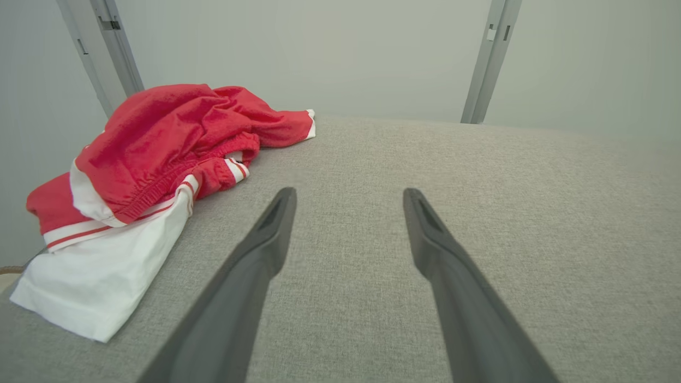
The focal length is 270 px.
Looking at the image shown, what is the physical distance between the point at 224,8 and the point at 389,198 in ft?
2.005

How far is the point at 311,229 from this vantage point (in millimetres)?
233

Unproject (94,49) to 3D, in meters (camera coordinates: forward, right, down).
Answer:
(0.600, -0.595, -0.343)

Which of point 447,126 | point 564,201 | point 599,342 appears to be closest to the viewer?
point 599,342

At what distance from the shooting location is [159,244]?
0.197 metres

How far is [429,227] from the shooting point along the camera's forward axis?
89 mm

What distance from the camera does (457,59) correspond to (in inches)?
25.34

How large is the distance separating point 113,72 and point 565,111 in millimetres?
1199

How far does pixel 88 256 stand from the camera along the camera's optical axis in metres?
0.195

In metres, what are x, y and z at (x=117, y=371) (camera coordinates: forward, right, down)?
(0.154, -0.134, 0.109)

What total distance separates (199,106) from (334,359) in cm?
27.7

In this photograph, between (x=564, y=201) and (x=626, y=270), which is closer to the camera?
(x=626, y=270)

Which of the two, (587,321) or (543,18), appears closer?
(587,321)

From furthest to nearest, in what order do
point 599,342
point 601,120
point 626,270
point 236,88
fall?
point 601,120, point 236,88, point 626,270, point 599,342

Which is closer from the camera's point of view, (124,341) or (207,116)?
(124,341)

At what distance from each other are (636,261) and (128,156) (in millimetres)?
439

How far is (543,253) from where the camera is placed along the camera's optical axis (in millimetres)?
213

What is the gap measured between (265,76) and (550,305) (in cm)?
70.4

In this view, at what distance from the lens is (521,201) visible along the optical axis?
261mm

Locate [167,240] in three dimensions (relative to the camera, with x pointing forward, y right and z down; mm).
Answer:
(207, -136, 38)

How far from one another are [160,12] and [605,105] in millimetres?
1172

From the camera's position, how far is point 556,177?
295mm

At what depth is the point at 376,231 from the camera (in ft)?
0.758
